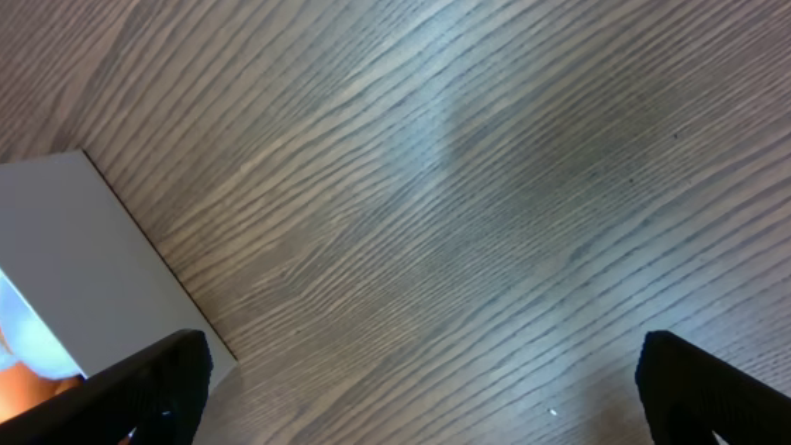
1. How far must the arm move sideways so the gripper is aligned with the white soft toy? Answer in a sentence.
The off-center distance of the white soft toy from the gripper centerline is 25.0 cm to the left.
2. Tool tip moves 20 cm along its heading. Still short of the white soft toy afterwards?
No.
